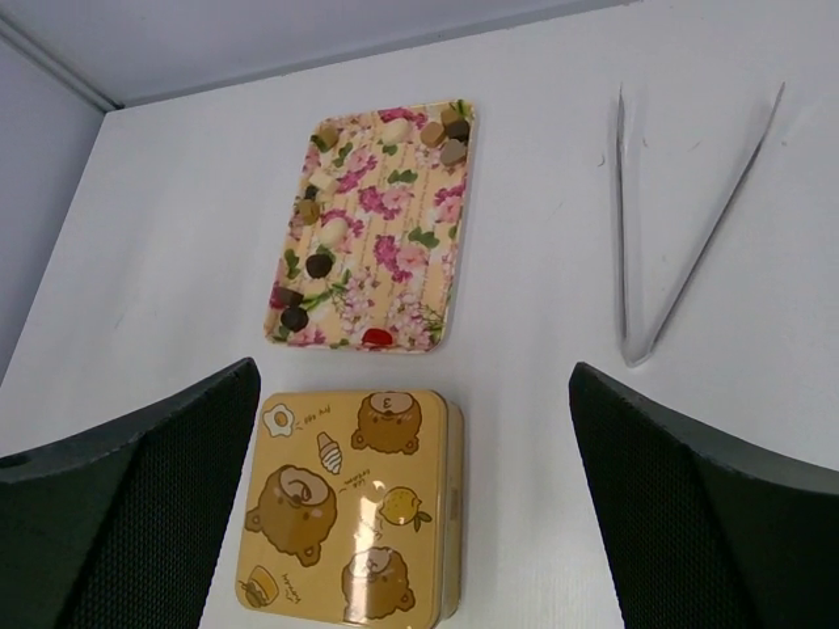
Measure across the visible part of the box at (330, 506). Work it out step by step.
Physical size ≈ 18.7 cm
Opposite edges: (247, 504), (463, 511)
Size in pixels = sqrt((463 - 247)^2 + (511 - 504)^2) = 216 px
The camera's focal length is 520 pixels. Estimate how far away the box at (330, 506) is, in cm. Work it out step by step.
Distance from the camera = focal length * physical size / size in pixels = 520 * 18.7 / 216 = 45.0 cm
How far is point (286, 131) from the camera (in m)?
0.681
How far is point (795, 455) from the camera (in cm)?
36.8
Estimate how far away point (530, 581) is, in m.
0.402
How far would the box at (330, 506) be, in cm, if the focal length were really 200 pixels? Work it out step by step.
Distance from the camera = focal length * physical size / size in pixels = 200 * 18.7 / 216 = 17.3 cm
